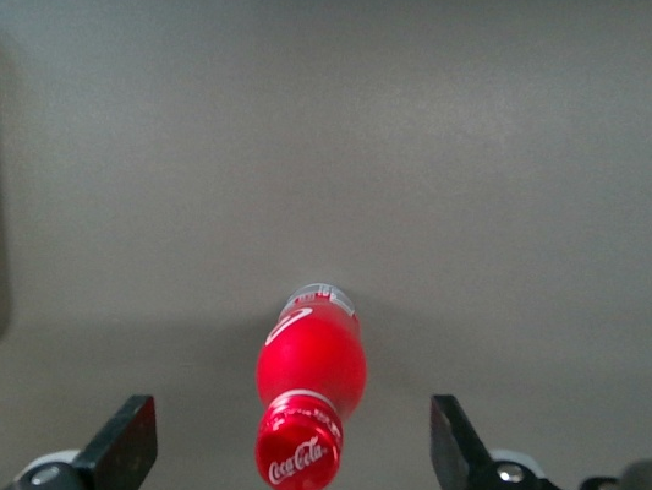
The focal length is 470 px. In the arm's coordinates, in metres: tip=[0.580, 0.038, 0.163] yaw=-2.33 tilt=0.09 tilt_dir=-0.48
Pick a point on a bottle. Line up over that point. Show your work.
Bottle: pixel (310, 360)
Spot straight below the gripper: (287, 404)
Offset right in the image ≈ 0.007 m
Offset up in the image ≈ 0.006 m
Image right, in the arm's axes = (cos(yaw), sin(yaw)) = (cos(-2.33), sin(-2.33)) = (-0.688, -0.725)
Image up, in the arm's axes = (-sin(yaw), cos(yaw)) = (0.725, -0.688)
Move = offset right × image right + offset up × image up = 0.007 × (-0.688, -0.725) + 0.006 × (0.725, -0.688) = (0.000, -0.009) m
New position = tip + move = (0.580, 0.038) + (0.000, -0.009) = (0.580, 0.029) m
Distance to move = √(0.000² + (-0.009)²) = 0.009 m
Already lined up (within 0.02 m)? 0.009 < 0.02, so yes
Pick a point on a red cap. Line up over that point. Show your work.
Red cap: pixel (300, 431)
Spot straight below the gripper: (287, 404)
Offset right in the image ≈ 0.005 m
Offset up in the image ≈ -0.001 m
Image right, in the arm's axes = (cos(yaw), sin(yaw)) = (cos(-2.33), sin(-2.33)) = (-0.688, -0.725)
Image up, in the arm's axes = (-sin(yaw), cos(yaw)) = (0.725, -0.688)
Move = offset right × image right + offset up × image up = 0.005 × (-0.688, -0.725) + (-0.001) × (0.725, -0.688) = (-0.004, -0.003) m
New position = tip + move = (0.580, 0.038) + (-0.004, -0.003) = (0.576, 0.035) m
Distance to move = √((-0.004)² + (-0.003)²) = 0.005 m
Already lined up (within 0.02 m)? 0.005 < 0.02, so yes
